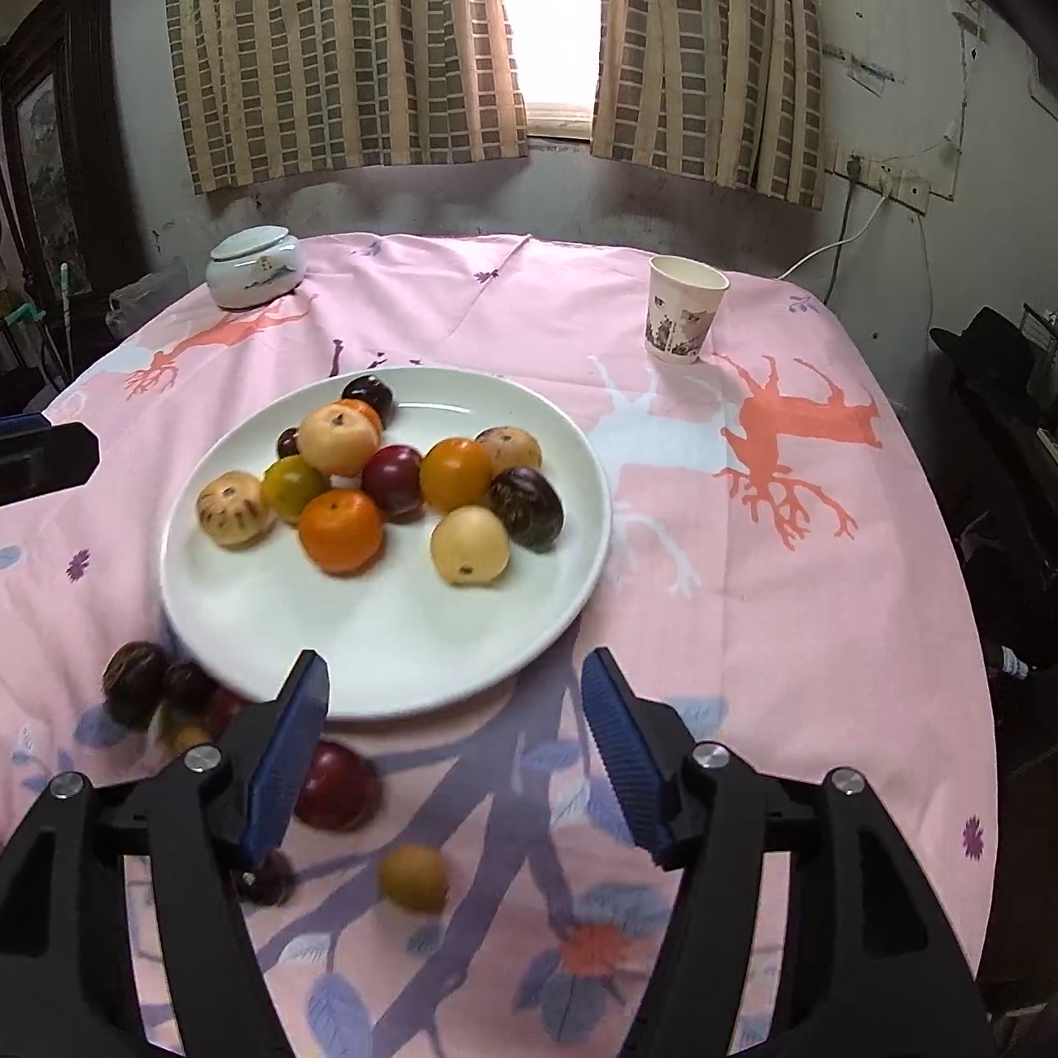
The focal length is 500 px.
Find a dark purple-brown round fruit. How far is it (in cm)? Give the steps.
Position in the image: (390, 479)
Edges: (390, 445), (392, 516)
Size in pixels = √((392 − 390)² + (516 − 445)²) = 71 px
True size ≈ 3.9 cm
Distance = focal length × true size / size in pixels = 500 × 3.9 / 71 = 27.5 cm
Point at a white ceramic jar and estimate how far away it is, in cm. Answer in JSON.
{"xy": [254, 266], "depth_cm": 51.8}
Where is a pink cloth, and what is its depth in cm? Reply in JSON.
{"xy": [783, 592], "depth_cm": 23.5}
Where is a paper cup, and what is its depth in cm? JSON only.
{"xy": [688, 291], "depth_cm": 34.0}
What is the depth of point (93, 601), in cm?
26.9
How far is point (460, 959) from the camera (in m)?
0.144
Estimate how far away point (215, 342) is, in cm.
49.8
